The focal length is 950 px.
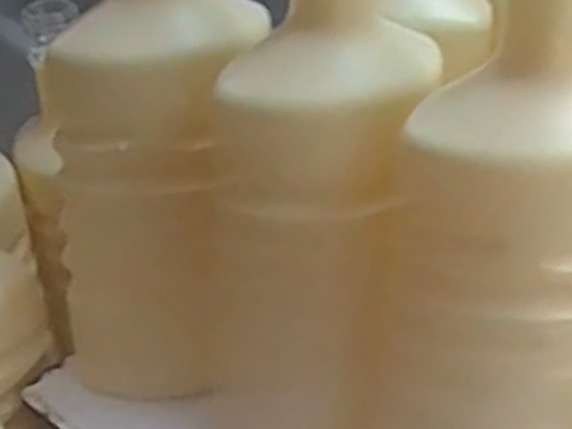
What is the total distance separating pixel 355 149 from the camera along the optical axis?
339 mm

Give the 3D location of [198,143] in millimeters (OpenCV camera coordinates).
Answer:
(-35, -29, 383)

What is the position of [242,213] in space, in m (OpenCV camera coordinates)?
(-0.017, -0.001, 0.371)

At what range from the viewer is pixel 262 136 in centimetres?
35.9

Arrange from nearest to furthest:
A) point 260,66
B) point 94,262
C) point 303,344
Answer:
point 260,66 → point 303,344 → point 94,262

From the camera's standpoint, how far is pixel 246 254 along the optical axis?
0.38 m

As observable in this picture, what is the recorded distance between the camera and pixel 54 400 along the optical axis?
45.5 centimetres

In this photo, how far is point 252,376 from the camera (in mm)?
412

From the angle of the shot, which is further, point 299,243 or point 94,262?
point 94,262

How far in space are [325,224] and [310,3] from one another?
3.21 inches

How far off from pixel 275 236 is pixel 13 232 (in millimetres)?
207

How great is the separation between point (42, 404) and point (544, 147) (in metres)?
0.27

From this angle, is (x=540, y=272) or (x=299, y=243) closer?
(x=540, y=272)

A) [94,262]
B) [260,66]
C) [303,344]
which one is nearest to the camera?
[260,66]

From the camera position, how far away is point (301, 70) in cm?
34.7

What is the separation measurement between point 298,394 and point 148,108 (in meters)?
0.14

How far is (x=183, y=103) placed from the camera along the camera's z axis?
1.244ft

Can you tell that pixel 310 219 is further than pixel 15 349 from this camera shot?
No

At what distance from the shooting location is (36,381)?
46.7 cm

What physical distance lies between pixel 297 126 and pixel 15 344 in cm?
19.1

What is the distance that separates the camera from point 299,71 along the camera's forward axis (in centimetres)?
34.7

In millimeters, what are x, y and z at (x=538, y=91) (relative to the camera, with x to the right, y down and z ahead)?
(82, -40, 305)

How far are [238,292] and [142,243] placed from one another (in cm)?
5.0
